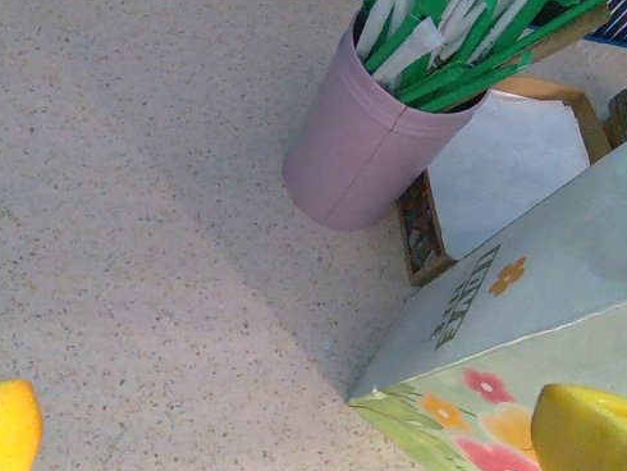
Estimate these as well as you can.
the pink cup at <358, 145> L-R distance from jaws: Right: 49 millimeters
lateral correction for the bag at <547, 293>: Right
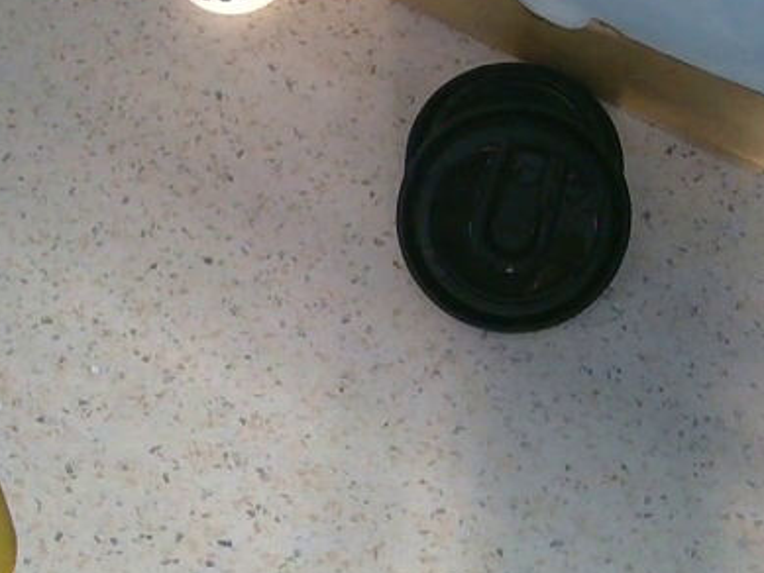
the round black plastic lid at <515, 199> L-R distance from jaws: Right: 49 millimeters
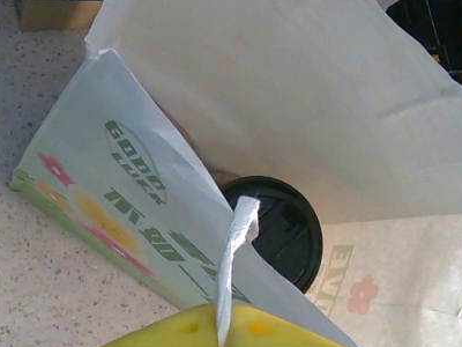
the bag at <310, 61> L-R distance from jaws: Right: 46 millimeters
